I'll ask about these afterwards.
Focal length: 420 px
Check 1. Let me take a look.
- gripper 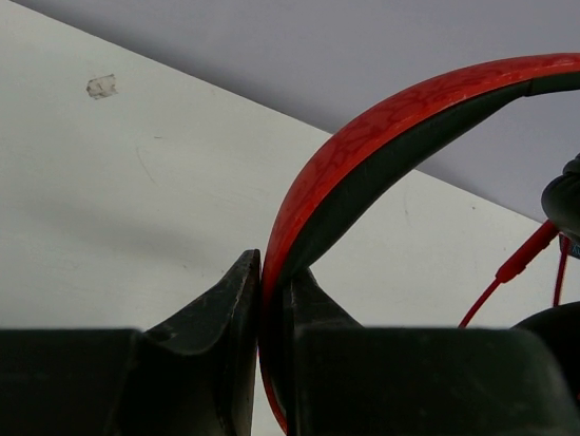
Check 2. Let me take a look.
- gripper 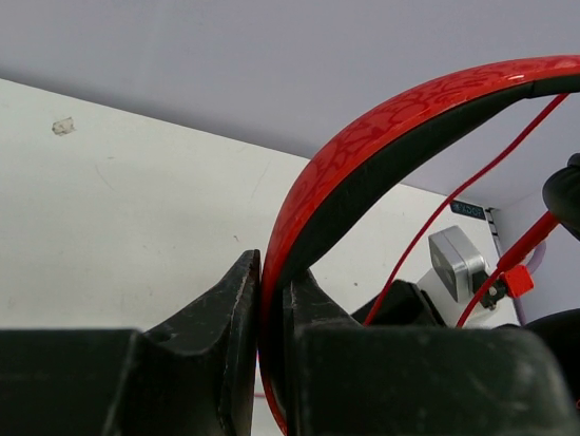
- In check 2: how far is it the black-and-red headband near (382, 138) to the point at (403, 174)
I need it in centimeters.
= 1.2
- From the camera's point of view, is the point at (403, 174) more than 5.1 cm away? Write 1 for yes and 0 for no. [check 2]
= 1
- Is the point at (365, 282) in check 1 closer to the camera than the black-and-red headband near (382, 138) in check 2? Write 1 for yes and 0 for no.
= 0
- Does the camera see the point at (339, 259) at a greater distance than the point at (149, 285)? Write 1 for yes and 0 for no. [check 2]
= 1
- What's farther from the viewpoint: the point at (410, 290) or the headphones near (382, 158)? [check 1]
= point at (410, 290)
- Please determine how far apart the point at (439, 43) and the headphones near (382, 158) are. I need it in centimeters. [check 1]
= 31.2
